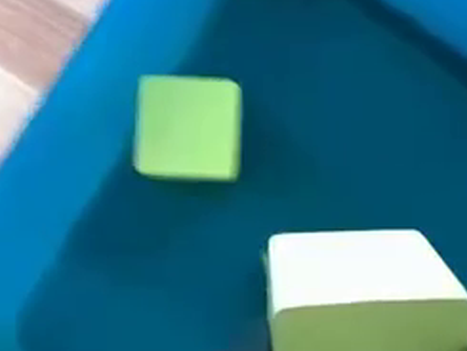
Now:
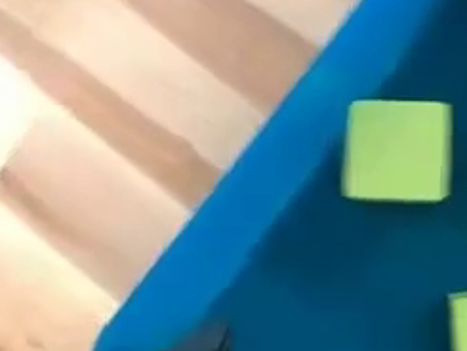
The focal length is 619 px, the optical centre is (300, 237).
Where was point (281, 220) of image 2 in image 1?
[85, 210]
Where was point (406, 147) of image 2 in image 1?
[197, 124]
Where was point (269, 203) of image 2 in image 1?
[68, 194]
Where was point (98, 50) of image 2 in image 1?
out of view
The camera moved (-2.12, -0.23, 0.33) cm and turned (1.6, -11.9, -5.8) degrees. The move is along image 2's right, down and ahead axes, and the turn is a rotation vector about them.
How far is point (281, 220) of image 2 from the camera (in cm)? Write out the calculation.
Same point in image 1: (85, 210)
Lens distortion: small
Without the rotation = (85, 210) rotated by (-1.6, 11.9, 5.8) degrees = (224, 214)
Shift in x = 224 − 281 = -57 px
Pixels from centre = 224 − 300 = -76 px
Depth = (focal length × move right − pixels from centre × move ahead) / shift = (619 × (-2.12) − (-76) × 0.33) / (-57) = (-1312.28 − (-25.08)) / (-57) = -1287.2 / (-57) = 22.6 cm
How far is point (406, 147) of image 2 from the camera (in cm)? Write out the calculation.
Same point in image 1: (197, 124)
Lens distortion: small
Without the rotation = (197, 124) rotated by (-1.6, 11.9, 5.8) degrees = (337, 140)
Shift in x = 337 − 406 = -69 px
Pixels from centre = 337 − 300 = 37 px
Depth = (focal length × move right − pixels from centre × move ahead) / shift = (619 × (-2.12) − 37 × 0.33) / (-69) = (-1312.28 − 12.21) / (-69) = -1324.49 / (-69) = 19.2 cm
